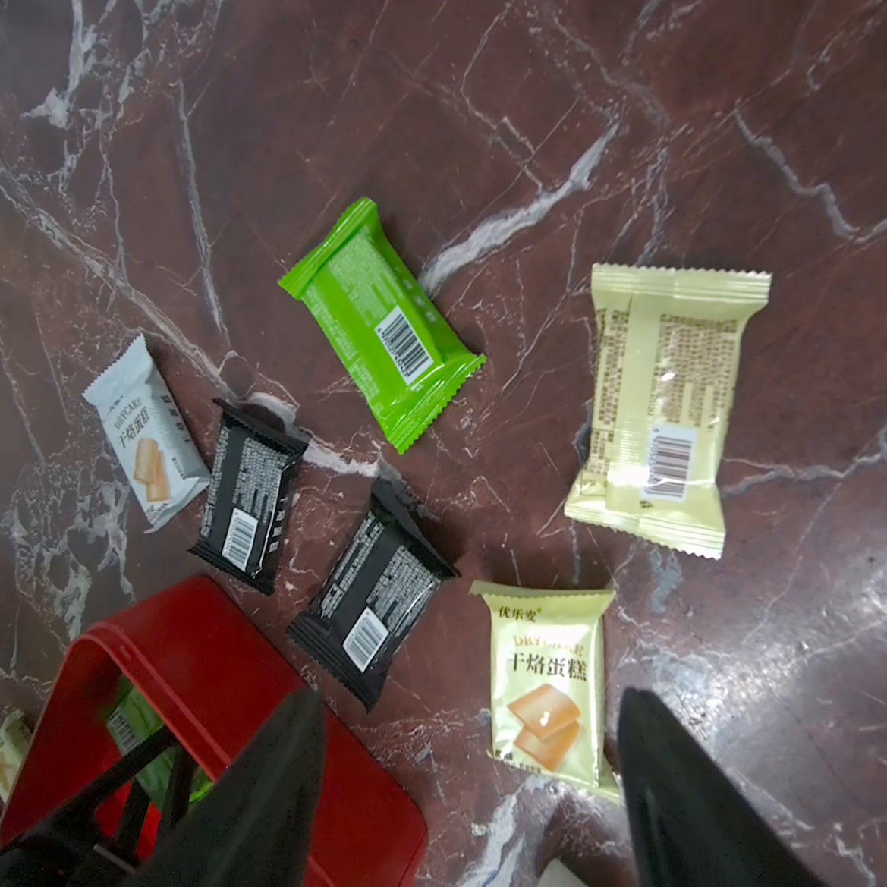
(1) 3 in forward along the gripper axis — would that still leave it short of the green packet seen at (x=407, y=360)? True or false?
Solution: True.
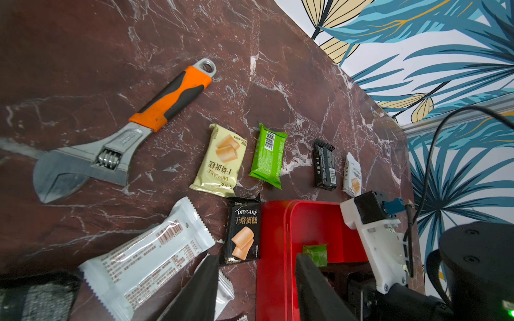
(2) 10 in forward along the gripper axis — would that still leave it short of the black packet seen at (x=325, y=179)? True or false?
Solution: False.
